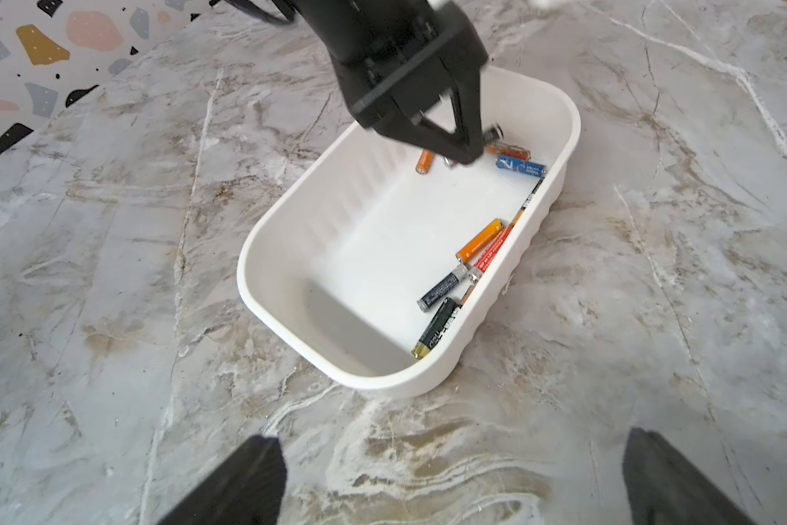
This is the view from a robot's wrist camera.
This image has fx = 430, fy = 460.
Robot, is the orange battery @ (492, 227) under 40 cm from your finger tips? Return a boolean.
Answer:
True
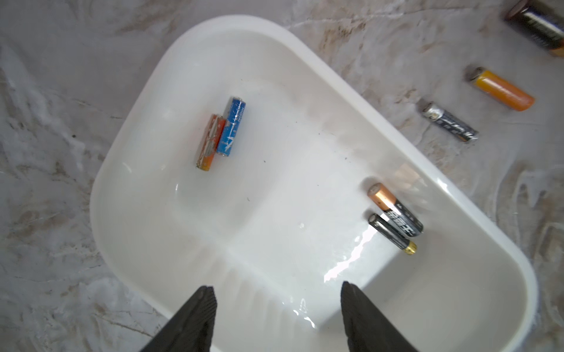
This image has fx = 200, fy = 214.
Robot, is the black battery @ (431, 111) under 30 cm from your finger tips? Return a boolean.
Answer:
True
